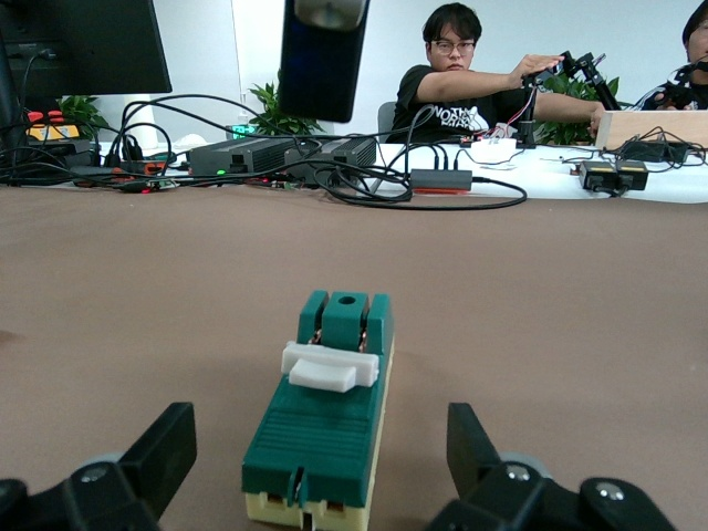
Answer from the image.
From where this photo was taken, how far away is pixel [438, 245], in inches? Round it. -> 17in or so.
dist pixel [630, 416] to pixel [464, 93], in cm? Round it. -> It's about 144cm.
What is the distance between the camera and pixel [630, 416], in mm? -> Close to 204mm.
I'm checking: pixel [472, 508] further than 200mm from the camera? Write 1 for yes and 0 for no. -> 0
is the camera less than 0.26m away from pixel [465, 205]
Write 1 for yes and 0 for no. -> 0
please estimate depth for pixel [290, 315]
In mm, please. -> Close to 301mm.
